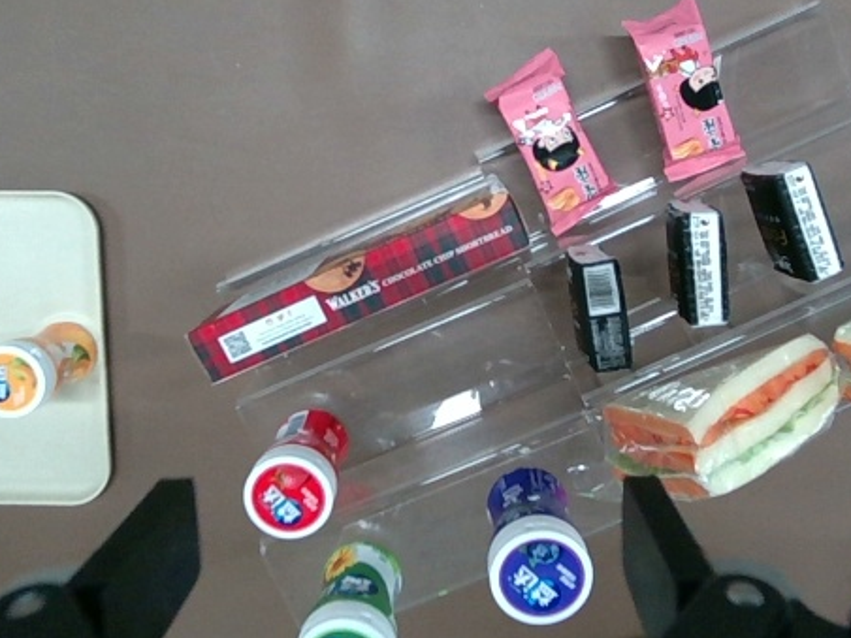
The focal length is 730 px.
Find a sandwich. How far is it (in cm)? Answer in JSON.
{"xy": [710, 430], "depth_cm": 36.3}
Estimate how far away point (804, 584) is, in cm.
62.8
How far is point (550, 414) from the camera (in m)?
0.599
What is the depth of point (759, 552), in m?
0.625
